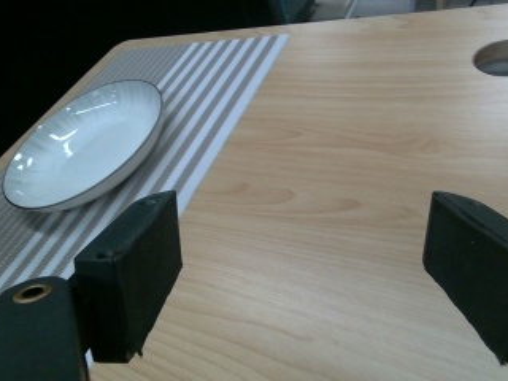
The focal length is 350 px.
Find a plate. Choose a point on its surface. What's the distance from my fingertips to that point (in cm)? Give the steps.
Where the fingertips would meet: pixel (301, 210), depth: about 11.2 cm
Plate: pixel (88, 145), depth: about 39.6 cm
Ahead = object depth - fingertip depth = 39.6 - 11.2 = 28.4 cm
Right of the fingertips: about -22.3 cm
Down from the fingertips: about -5.8 cm
Distance = sqrt(ahead^2 + right^2 + down^2) = sqrt(28.4^2 + (-22.3)^2 + (-5.8)^2) = 36.6 cm
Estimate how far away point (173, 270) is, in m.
0.092
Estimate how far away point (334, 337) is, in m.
0.190
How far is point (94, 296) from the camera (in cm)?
6.6
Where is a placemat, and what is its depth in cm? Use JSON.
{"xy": [7, 245], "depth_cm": 33.0}
